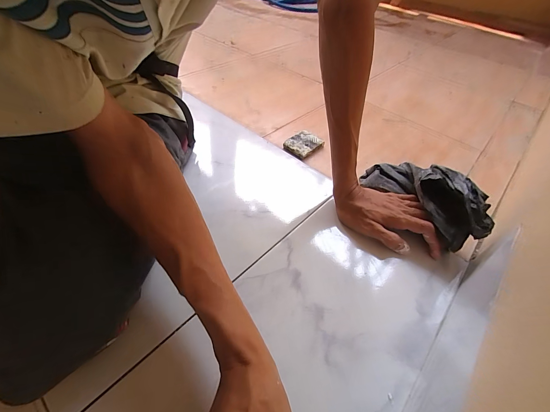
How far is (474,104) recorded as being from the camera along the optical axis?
880 millimetres

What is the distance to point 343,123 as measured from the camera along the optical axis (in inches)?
16.38

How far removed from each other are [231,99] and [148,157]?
0.54 m

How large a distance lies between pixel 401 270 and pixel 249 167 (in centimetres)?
40.4

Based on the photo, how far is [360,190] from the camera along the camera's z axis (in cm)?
46.1

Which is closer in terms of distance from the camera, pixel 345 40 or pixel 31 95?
pixel 31 95

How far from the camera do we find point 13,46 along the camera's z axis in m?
0.19

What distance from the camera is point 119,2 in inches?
8.16

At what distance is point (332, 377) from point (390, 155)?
505 mm

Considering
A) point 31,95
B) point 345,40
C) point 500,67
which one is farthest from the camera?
point 500,67

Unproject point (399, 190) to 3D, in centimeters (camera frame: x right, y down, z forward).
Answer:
(22.4, -2.7, 48.4)

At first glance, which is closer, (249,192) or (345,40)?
(345,40)

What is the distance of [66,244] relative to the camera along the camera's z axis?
0.991ft

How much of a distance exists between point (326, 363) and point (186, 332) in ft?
0.56

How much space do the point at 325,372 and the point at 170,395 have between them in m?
0.17

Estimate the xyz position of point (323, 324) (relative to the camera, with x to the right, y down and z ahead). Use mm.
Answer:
(62, 149, 341)

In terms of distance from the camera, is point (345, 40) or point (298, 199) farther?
point (298, 199)

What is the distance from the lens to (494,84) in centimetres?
101.1

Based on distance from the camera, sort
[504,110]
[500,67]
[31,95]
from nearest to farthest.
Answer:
1. [31,95]
2. [504,110]
3. [500,67]

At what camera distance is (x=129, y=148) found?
28.6 centimetres

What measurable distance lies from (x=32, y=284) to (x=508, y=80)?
58.73 inches

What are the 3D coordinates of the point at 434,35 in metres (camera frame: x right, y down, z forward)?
(0.811, -0.865, 1.373)

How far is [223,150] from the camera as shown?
652 millimetres
